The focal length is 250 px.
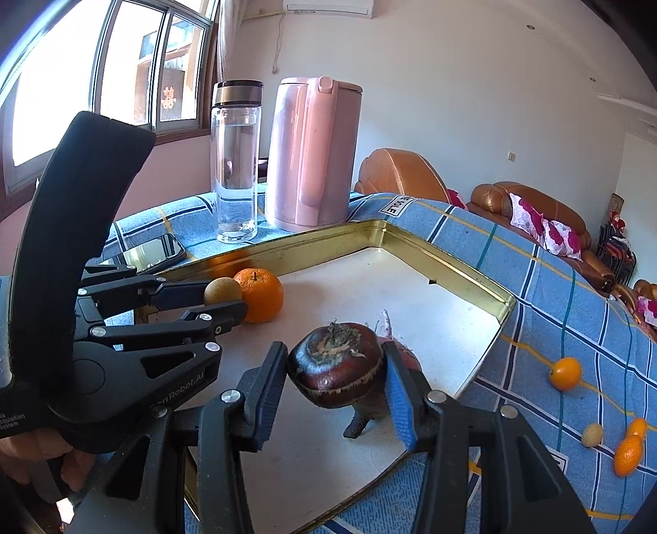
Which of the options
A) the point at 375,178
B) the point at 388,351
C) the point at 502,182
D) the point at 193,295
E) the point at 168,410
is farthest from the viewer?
the point at 502,182

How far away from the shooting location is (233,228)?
0.317 meters

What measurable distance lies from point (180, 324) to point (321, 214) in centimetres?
27.9

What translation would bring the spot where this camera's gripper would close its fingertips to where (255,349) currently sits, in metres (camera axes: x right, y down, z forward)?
(-0.058, 0.014, 0.050)

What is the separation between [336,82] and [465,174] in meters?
2.533

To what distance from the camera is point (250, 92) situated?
221 millimetres

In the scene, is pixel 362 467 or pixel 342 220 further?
pixel 342 220

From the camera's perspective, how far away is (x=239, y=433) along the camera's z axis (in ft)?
0.199

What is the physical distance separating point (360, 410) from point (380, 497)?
0.059 meters

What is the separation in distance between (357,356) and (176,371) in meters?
0.071

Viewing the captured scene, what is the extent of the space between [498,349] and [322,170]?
268 millimetres

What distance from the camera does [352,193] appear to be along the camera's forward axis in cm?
51.7

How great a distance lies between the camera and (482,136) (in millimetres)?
1895

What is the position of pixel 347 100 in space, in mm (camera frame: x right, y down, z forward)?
(21, -234, 261)

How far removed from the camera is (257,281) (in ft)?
0.617

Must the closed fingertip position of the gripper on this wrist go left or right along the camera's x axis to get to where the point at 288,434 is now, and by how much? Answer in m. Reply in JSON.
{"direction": "left", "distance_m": 0.027}

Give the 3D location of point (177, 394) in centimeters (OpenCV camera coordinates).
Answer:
(-5.8, 4.2, 7.6)

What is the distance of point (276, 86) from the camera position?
175.8cm

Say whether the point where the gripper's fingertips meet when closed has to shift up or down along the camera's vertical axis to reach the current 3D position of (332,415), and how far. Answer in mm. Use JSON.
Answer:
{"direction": "down", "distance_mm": 46}

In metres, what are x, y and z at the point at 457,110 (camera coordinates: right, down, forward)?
(1.218, -1.664, 1.788)

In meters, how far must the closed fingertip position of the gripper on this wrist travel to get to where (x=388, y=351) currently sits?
0.035

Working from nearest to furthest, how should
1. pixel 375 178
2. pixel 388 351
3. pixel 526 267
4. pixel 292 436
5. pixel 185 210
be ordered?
pixel 388 351 < pixel 292 436 < pixel 526 267 < pixel 185 210 < pixel 375 178

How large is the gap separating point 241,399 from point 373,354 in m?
0.054

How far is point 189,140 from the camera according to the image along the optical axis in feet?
4.425

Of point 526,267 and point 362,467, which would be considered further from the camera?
point 526,267

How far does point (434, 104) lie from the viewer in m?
1.787

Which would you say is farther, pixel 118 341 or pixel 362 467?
pixel 362 467
